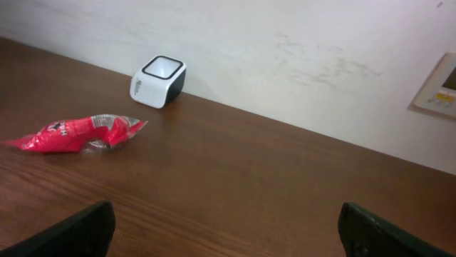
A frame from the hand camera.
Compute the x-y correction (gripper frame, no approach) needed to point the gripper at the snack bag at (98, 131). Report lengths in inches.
left 7.3; down 2.9
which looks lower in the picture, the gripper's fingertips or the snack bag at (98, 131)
the gripper's fingertips
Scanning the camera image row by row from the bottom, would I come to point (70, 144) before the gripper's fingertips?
no
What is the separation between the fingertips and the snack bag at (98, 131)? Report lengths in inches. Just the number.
12.0
